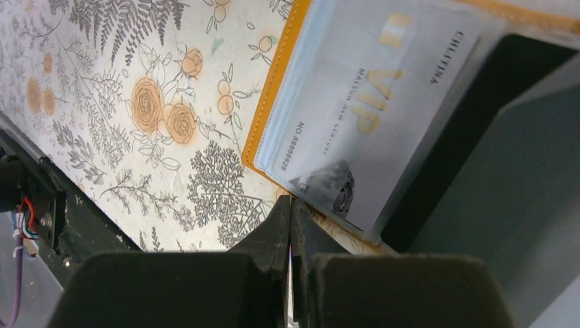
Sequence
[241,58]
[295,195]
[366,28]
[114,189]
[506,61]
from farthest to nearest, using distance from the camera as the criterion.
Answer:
[114,189] > [241,58] > [295,195] > [366,28] > [506,61]

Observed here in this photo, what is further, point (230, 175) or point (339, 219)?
point (230, 175)

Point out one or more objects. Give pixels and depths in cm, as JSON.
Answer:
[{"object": "pale grey-white plastic card", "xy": [370, 130], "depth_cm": 11.6}]

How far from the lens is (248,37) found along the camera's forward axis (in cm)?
15.9

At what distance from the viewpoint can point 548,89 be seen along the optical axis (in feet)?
0.286

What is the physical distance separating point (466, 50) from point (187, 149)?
0.163 m

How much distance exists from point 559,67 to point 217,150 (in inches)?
6.16

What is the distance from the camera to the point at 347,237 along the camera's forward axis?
131mm

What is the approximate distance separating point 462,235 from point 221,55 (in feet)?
0.493

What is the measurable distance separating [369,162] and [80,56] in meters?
0.279

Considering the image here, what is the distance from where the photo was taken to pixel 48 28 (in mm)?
289

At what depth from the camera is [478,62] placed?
0.095m

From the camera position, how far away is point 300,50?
0.129 metres

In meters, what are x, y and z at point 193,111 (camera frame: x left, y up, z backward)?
(0.063, 0.035, -0.188)

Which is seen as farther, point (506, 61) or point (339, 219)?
point (339, 219)

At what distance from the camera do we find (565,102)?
85 millimetres

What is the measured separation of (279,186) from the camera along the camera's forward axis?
158mm

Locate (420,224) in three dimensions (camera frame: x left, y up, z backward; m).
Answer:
(-0.048, -0.021, -0.111)
